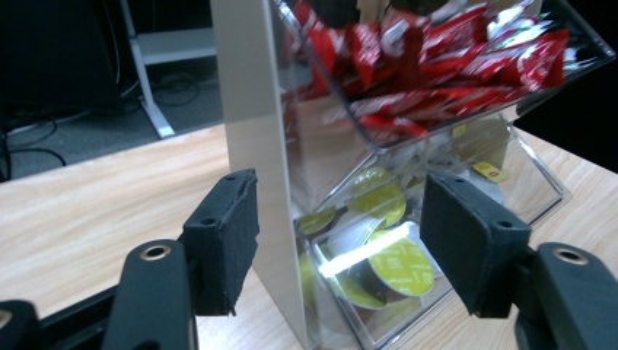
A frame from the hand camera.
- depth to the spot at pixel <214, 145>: 46 cm
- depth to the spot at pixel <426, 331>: 27 cm
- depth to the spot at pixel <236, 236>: 8 cm
